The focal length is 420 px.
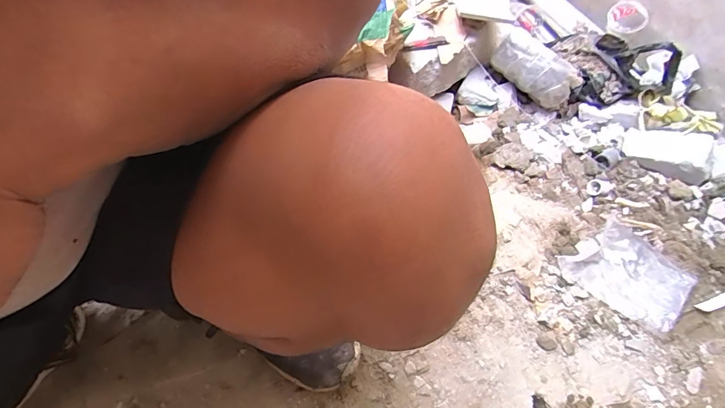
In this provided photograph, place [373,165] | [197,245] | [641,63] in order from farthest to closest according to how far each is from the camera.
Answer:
[641,63]
[197,245]
[373,165]

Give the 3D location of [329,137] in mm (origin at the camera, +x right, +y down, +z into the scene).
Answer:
(-14, -29, 178)

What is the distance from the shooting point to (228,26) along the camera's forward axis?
0.183 m

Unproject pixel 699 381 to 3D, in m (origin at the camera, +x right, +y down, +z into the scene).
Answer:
(0.441, 0.232, 0.544)

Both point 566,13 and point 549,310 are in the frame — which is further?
point 566,13

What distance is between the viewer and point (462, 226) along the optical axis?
0.182 metres

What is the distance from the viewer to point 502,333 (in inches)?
22.65

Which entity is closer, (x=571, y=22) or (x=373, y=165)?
(x=373, y=165)

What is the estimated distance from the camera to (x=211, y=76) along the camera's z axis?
0.177 meters

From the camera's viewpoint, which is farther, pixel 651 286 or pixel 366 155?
pixel 651 286

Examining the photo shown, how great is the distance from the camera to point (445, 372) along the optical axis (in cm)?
54.0

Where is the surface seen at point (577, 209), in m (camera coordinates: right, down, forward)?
(0.359, 0.009, 0.695)

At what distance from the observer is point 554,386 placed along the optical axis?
0.538m

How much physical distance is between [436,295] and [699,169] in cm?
72.9

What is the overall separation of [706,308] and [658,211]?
15.3 centimetres

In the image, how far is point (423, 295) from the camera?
0.590 feet

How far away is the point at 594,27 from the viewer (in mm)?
888

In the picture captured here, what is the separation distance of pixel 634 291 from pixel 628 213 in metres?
0.132

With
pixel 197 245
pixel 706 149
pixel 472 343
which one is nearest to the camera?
pixel 197 245

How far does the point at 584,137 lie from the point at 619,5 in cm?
33.7

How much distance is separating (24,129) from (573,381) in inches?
24.39

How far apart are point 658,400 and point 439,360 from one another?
279 mm

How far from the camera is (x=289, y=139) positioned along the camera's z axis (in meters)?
0.186
